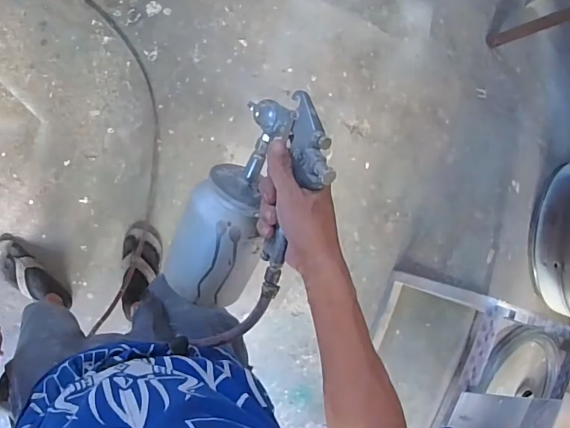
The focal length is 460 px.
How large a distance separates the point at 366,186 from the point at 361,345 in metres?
1.083

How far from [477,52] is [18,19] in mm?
1547

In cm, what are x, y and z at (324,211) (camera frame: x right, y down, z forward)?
(3.7, -0.2, 42.7)

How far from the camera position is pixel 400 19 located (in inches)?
56.22

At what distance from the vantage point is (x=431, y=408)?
5.261 feet

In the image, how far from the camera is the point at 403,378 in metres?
1.516

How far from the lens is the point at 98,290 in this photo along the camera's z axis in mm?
1172

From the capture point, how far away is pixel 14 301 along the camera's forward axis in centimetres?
107.6

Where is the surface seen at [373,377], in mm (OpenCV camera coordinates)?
(88, 150, 405)

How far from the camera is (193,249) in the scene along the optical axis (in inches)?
20.40

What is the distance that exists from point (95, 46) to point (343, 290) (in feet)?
3.461

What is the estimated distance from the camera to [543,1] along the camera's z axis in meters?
1.667

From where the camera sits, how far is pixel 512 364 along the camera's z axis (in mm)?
1819

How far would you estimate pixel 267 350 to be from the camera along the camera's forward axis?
1.349 metres

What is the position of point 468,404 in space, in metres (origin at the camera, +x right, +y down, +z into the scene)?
(0.477, 0.460, 1.007)
